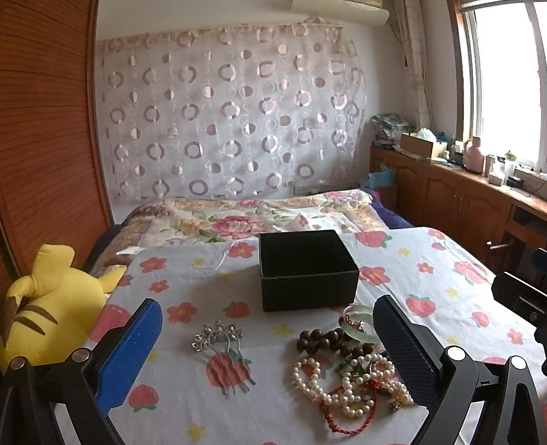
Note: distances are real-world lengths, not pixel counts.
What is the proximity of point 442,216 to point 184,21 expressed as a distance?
96.35 inches

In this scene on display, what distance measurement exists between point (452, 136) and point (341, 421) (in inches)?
87.52

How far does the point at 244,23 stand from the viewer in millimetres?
1677

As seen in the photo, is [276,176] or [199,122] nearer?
[199,122]

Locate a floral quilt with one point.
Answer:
(251, 217)

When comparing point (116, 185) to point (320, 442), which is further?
point (116, 185)

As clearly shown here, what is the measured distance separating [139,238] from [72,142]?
531 mm

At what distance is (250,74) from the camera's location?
1860mm

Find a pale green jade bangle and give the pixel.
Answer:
(357,321)

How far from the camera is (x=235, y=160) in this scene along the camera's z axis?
211.6 centimetres

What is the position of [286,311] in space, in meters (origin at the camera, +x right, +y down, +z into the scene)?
(0.018, 0.119, 0.337)

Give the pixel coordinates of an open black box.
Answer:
(306, 270)

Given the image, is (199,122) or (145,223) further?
(199,122)

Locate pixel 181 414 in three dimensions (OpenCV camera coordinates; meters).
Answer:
(-0.088, 0.185, 0.191)

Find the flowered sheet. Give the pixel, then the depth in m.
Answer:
[226, 425], 0.184 m

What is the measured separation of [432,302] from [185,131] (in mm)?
2062

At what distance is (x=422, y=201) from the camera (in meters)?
1.658

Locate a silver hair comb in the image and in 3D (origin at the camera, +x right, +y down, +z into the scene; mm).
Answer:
(217, 335), at (-67, 137, 290)

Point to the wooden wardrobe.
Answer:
(35,128)

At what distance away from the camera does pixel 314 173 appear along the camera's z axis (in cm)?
226.0

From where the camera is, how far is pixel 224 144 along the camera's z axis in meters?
2.046

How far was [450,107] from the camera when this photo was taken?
161.1cm

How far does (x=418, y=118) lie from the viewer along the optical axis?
6.113 ft
